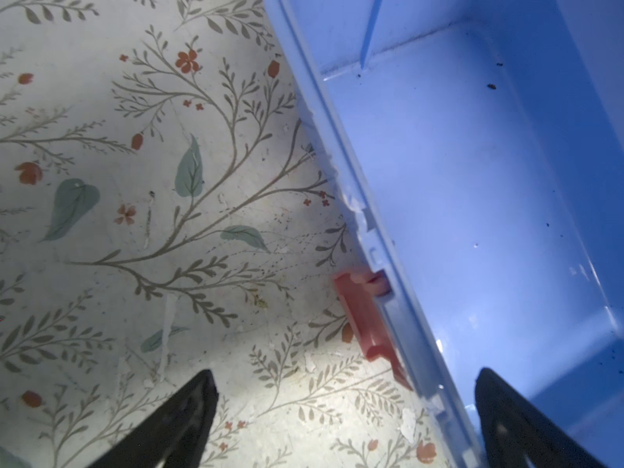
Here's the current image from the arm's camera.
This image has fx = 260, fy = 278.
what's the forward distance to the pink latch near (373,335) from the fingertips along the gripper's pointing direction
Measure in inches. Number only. 2
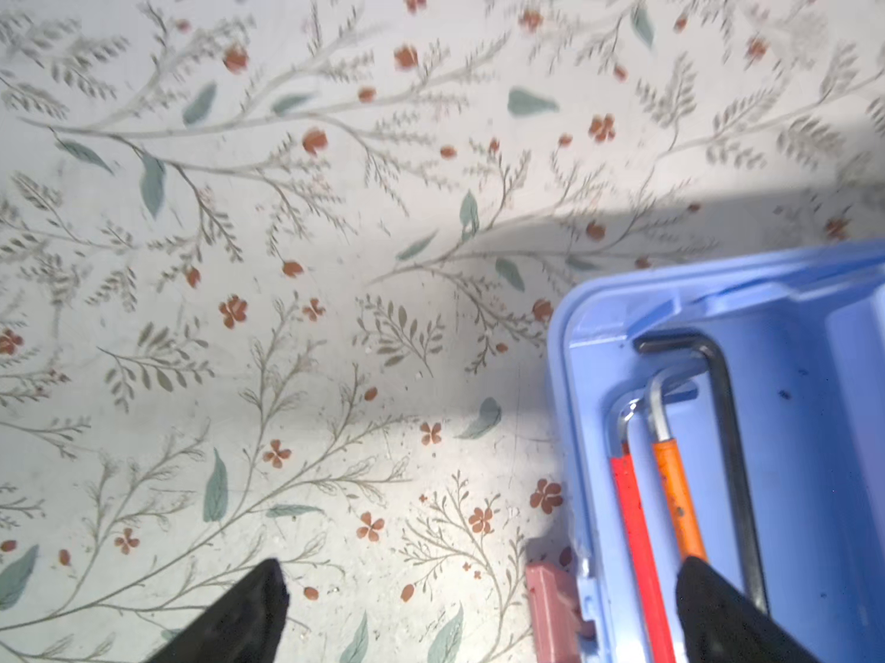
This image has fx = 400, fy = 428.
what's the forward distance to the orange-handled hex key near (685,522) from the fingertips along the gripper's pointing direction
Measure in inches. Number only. 3
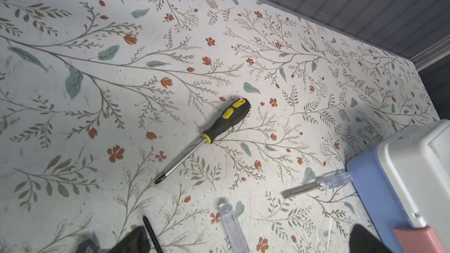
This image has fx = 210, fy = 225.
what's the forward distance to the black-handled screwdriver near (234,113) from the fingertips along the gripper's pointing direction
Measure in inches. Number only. 8
